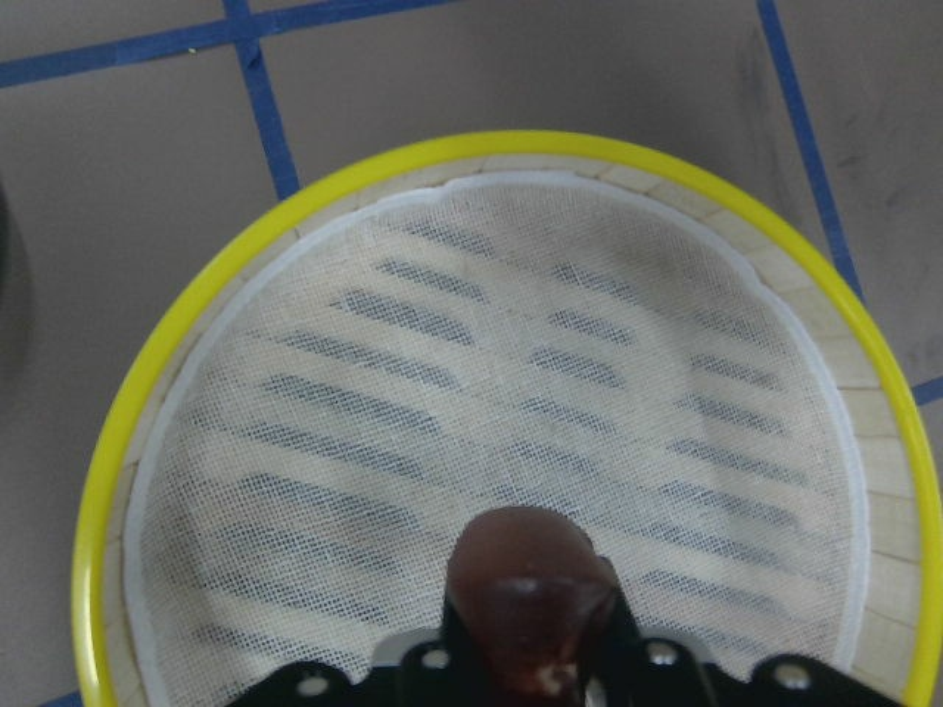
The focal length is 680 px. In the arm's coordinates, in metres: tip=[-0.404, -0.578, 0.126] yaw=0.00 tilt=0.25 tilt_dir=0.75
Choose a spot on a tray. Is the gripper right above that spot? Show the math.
Tray: at (117, 472)
Going straight down, the gripper lands at: (528, 600)
Error right in the picture ≈ -0.095 m
Error up in the picture ≈ 0.030 m
Picture right, in the arm's axes = (cos(yaw), sin(yaw)) = (cos(0.00), sin(0.00)) = (1.000, 0.000)
Picture up, in the arm's axes = (-sin(yaw), cos(yaw)) = (0.000, 1.000)
Move = error right · picture right + error up · picture up = -0.095 · (1.000, 0.000) + 0.030 · (0.000, 1.000) = (-0.095, 0.030) m
Goal = tip + move = (-0.404, -0.578) + (-0.095, 0.030) = (-0.499, -0.548) m
Length of the move = √((-0.095)² + 0.030²) = 0.100 m
Lined up (within 0.02 m)? 0.100 ≥ 0.02, so no
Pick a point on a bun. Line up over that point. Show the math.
Bun: at (529, 582)
Going straight down, the gripper lands at: (528, 600)
Error right in the picture ≈ -0.008 m
Error up in the picture ≈ 0.013 m
Picture right, in the arm's axes = (cos(yaw), sin(yaw)) = (cos(0.00), sin(0.00)) = (1.000, 0.000)
Picture up, in the arm's axes = (-sin(yaw), cos(yaw)) = (0.000, 1.000)
Move = error right · picture right + error up · picture up = -0.008 · (1.000, 0.000) + 0.013 · (0.000, 1.000) = (-0.008, 0.013) m
Goal = tip + move = (-0.404, -0.578) + (-0.008, 0.013) = (-0.412, -0.565) m
Length of the move = √((-0.008)² + 0.013²) = 0.015 m
Lined up already (within 0.02 m)? 0.015 < 0.02, so yes
